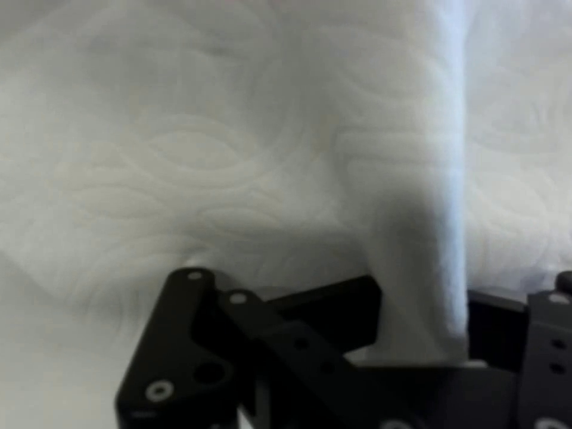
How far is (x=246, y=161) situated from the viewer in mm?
127

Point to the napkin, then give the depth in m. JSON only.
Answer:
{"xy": [258, 161], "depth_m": 0.127}

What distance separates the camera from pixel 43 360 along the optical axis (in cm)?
14.4

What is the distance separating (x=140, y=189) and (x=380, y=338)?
0.09m

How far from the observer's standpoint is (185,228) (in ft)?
0.43

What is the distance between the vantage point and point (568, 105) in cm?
12.3

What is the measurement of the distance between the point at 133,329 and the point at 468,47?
0.13 m

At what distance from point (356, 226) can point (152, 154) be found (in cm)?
6.3

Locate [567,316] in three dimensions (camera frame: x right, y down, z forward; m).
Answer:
(0.066, 0.024, 0.103)

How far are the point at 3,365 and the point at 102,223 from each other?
0.06 metres

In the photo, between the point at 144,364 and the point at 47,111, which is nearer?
the point at 144,364

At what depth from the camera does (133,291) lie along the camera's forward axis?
0.14 m

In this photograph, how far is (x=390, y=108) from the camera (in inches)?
4.61

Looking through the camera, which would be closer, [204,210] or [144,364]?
[144,364]

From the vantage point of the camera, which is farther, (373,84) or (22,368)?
(22,368)

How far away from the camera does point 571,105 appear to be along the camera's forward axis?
12.3 centimetres

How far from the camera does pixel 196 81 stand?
0.389ft

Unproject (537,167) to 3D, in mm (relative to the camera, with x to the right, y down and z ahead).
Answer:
(74, -14, 129)
